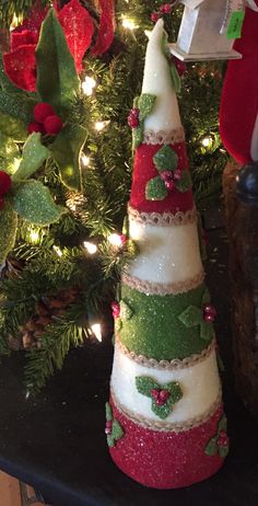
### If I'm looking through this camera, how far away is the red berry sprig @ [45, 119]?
89.6 centimetres

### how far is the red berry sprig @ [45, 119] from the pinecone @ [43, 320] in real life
29.8 centimetres

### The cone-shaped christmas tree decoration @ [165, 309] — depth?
87.3 centimetres

